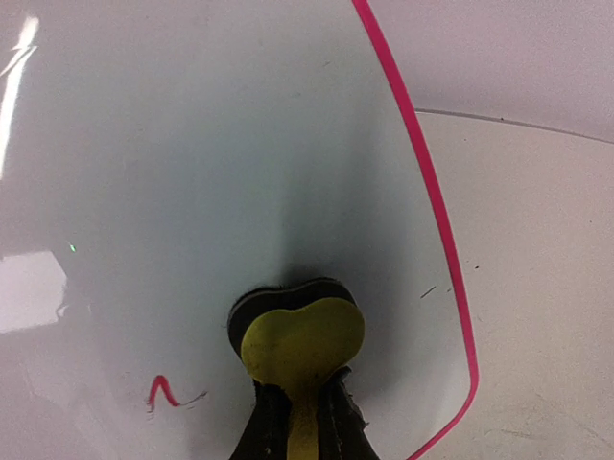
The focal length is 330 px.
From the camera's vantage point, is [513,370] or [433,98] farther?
[433,98]

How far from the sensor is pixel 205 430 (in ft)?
0.314

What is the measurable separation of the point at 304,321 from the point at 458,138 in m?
0.351

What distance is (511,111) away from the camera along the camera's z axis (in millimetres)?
379

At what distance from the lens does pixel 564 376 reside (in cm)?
17.4

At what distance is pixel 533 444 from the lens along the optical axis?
0.150 metres

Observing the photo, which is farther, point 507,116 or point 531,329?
point 507,116

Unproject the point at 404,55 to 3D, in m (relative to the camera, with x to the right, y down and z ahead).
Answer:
(0.132, -0.222, 0.364)

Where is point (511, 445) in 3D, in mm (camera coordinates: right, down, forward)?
(139, 141, 154)

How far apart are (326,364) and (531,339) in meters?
0.209

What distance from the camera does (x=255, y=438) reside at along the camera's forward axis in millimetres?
63

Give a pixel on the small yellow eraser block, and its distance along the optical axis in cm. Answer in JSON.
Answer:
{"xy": [302, 341], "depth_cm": 8.0}

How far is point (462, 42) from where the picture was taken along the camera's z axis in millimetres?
330

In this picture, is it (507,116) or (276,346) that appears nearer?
(276,346)

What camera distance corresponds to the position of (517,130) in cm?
35.4

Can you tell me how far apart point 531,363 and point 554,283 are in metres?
0.080

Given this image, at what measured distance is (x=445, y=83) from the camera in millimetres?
379

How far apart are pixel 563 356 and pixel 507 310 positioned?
0.062 meters
